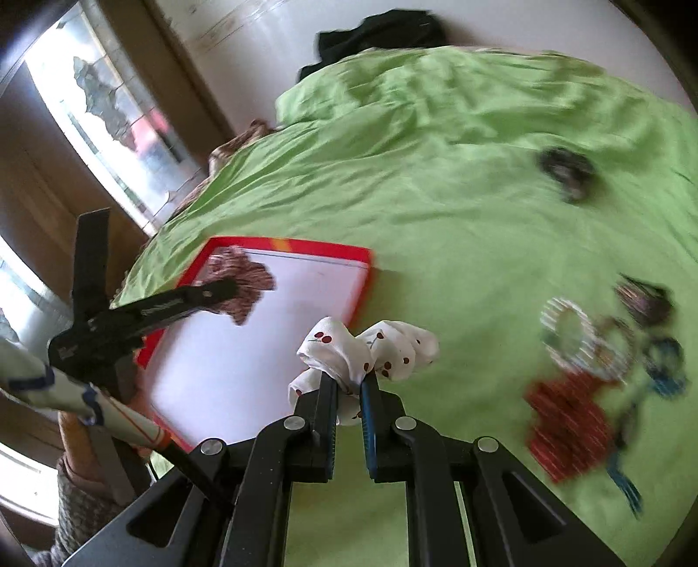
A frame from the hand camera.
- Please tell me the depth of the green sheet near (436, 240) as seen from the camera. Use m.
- 0.284 m.
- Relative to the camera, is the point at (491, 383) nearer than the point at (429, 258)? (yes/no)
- Yes.
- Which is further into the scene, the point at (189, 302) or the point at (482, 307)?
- The point at (482, 307).
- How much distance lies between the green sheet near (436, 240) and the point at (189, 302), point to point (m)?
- 0.252 m.
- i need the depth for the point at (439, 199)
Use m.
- 0.316 m.
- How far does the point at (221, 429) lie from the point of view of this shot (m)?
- 0.220 m.
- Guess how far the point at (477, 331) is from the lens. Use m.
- 0.213 m.
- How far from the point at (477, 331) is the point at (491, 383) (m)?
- 0.048 m.
